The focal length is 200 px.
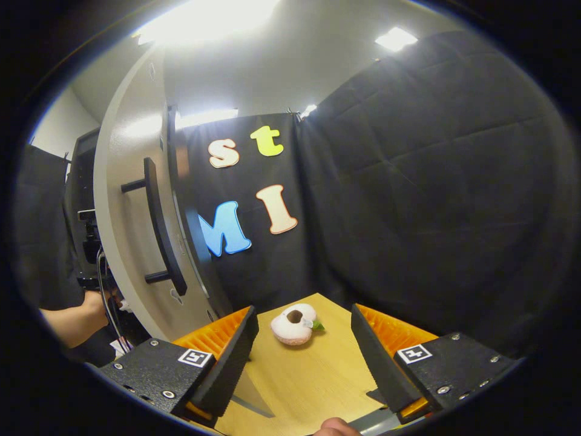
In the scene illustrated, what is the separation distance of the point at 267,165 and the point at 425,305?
124.6 centimetres

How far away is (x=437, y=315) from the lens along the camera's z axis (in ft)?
1.920

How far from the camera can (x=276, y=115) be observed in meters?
1.269

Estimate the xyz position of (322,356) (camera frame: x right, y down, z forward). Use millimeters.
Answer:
(89, 479, 435)

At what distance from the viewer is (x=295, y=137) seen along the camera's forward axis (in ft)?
4.126

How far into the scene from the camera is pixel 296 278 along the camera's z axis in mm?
1016

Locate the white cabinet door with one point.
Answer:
(124, 243)

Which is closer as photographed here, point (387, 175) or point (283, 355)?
point (283, 355)

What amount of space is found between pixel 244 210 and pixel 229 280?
430 mm

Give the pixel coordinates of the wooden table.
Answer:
(301,375)

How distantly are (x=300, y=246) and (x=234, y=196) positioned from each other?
49.1cm

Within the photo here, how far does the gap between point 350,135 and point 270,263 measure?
33.98 inches

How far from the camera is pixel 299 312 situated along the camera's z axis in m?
0.592

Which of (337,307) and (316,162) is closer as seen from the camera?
(337,307)

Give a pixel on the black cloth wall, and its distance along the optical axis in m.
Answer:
(428, 212), 0.602 m

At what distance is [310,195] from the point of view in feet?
3.781

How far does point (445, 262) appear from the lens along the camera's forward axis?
1.847 ft

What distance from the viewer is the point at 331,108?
944mm

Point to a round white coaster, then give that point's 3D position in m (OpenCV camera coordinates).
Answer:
(293,324), at (0.004, 0.389, 0.537)

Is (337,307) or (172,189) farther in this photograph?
(337,307)

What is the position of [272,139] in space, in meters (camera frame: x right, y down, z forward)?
(-0.131, -0.602, 1.206)
